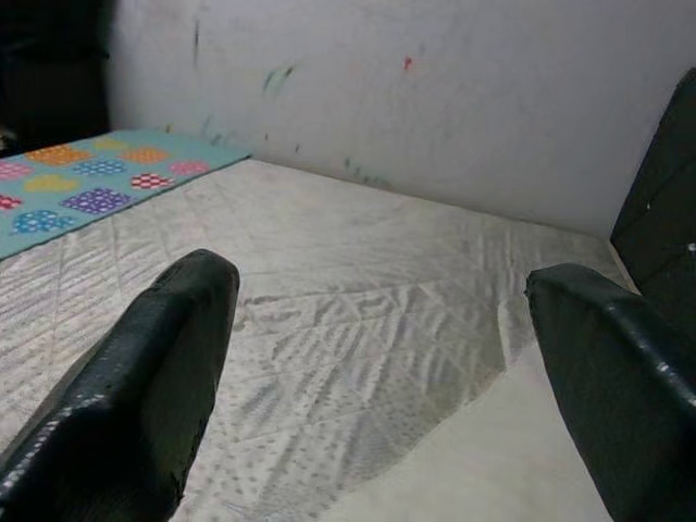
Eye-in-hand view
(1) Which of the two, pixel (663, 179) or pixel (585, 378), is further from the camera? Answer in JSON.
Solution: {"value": "pixel (663, 179)"}
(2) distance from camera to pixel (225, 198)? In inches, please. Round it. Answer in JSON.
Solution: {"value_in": 46}
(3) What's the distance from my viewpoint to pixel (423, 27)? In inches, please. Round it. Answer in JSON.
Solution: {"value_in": 48}
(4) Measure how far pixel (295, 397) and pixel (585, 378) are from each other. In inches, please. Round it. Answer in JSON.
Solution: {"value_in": 22}
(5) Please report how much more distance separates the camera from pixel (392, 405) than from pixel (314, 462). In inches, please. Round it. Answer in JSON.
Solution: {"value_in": 4}
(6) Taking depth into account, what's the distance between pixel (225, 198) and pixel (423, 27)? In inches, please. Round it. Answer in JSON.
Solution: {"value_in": 28}
